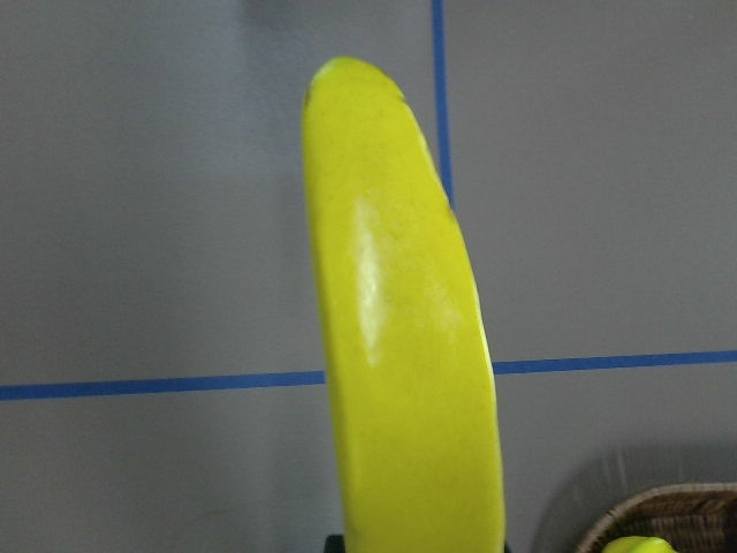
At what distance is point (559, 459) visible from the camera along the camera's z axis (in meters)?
0.445

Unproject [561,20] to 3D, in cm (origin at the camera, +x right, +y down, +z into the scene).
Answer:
(17.5, -23.1, 48.1)

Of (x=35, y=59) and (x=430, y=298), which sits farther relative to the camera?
(x=35, y=59)

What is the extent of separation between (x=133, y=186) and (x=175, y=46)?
0.116 meters

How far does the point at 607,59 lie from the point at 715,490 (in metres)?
0.379

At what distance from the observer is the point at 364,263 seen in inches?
5.10

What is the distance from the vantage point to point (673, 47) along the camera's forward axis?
19.75 inches

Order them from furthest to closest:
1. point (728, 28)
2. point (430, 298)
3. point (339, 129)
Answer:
point (728, 28) > point (339, 129) > point (430, 298)

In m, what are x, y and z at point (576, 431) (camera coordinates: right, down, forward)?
(0.176, 0.133, 0.450)

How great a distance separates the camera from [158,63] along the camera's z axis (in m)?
0.412

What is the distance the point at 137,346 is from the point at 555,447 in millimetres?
344

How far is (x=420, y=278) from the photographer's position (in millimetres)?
128

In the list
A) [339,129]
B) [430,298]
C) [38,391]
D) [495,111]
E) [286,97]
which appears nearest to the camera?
[430,298]

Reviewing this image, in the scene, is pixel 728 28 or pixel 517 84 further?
pixel 728 28

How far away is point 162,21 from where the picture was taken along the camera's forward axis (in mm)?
415

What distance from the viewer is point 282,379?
410mm

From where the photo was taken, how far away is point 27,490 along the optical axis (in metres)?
0.370

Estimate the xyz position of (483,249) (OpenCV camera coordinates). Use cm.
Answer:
(9.6, -2.1, 44.9)

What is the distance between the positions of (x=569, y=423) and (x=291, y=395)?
0.770 ft

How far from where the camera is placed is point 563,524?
1.441 ft

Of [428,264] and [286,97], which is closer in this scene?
[428,264]

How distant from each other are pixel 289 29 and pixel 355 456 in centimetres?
39.9

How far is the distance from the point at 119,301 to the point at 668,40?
1.766ft
